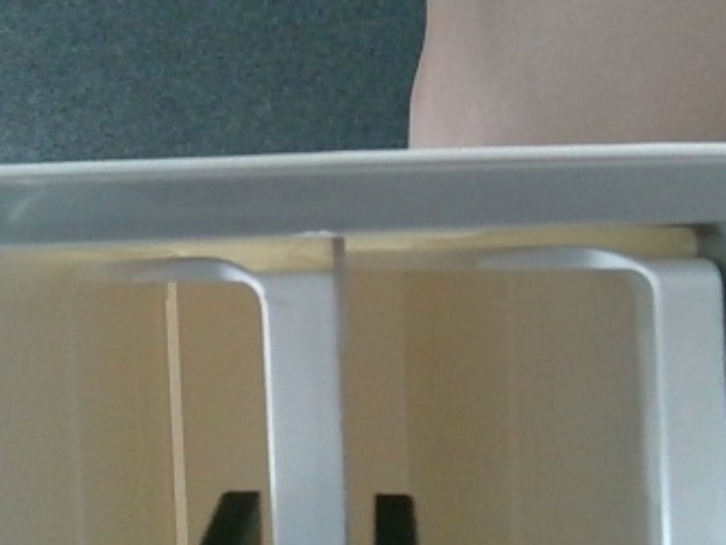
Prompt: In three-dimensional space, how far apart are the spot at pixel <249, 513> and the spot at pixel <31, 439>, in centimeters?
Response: approx 5.0 centimeters

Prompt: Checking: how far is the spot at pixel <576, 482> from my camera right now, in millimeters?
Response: About 182 millimeters from the camera.

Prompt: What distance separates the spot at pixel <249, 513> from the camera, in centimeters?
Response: 15.3 centimeters.

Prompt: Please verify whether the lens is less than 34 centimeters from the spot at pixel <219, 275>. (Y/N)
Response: Y.

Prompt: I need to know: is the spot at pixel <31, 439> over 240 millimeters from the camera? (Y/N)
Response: N.

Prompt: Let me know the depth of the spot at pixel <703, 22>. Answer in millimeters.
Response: The depth is 186 millimeters.

